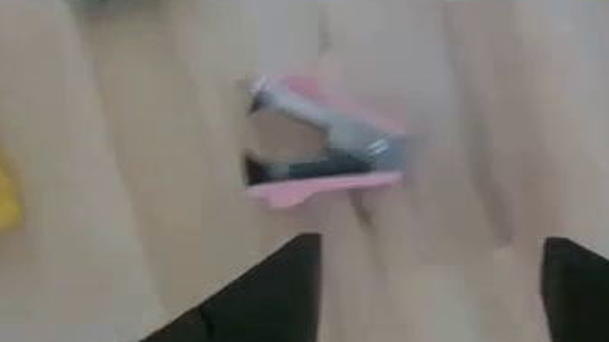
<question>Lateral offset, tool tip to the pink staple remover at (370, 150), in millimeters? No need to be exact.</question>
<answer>left 13</answer>
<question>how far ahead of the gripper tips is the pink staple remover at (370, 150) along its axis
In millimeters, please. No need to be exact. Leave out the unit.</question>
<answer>95</answer>
